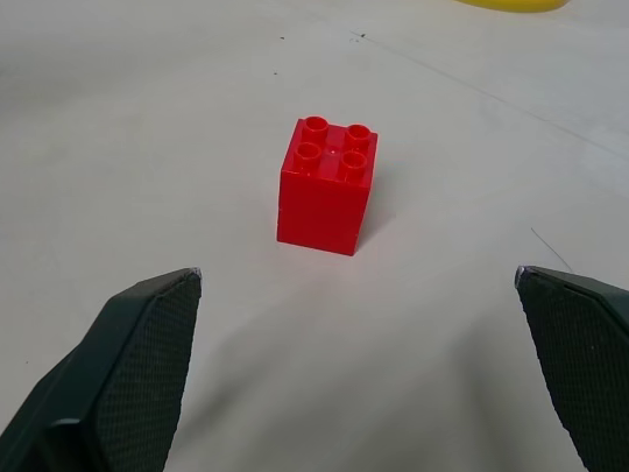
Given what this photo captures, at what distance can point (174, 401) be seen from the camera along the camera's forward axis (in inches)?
3.17

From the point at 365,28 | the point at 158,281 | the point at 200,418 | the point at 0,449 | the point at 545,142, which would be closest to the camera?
the point at 0,449

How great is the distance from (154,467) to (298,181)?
9.6 centimetres

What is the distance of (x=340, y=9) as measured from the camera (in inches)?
12.97

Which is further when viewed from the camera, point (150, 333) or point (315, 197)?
point (315, 197)

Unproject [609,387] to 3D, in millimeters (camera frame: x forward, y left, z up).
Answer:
(70, -45, -23)

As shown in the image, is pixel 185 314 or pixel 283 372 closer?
pixel 185 314

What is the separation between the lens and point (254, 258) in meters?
0.17

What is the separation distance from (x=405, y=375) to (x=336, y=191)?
6.1 cm

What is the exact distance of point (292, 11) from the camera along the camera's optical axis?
1.038 feet

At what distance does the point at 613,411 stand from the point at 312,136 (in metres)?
0.12

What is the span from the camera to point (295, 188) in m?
0.15

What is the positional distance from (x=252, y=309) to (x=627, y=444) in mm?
109

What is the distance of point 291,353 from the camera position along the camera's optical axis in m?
0.14

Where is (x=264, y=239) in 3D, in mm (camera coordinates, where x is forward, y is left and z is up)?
(174, 19, -1)

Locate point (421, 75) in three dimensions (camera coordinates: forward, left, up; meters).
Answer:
(0.276, -0.064, 0.097)

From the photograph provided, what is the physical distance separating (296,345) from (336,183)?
52 millimetres

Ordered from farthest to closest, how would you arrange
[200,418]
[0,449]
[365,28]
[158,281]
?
1. [365,28]
2. [200,418]
3. [158,281]
4. [0,449]

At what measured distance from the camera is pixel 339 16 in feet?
1.05

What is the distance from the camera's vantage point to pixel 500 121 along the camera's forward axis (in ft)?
0.82

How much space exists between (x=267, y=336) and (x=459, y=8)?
33.1 centimetres

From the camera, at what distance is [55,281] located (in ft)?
0.50

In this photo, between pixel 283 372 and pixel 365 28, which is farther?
pixel 365 28
